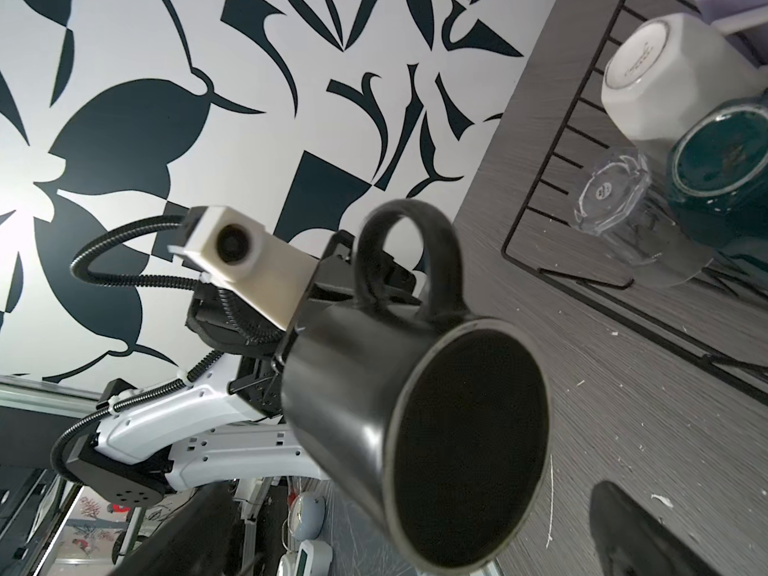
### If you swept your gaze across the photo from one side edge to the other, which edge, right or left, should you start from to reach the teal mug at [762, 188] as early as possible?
Right

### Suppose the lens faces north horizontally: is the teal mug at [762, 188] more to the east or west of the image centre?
East

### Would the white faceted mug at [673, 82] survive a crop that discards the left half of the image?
Yes

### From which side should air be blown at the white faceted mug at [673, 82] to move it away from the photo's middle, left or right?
Left

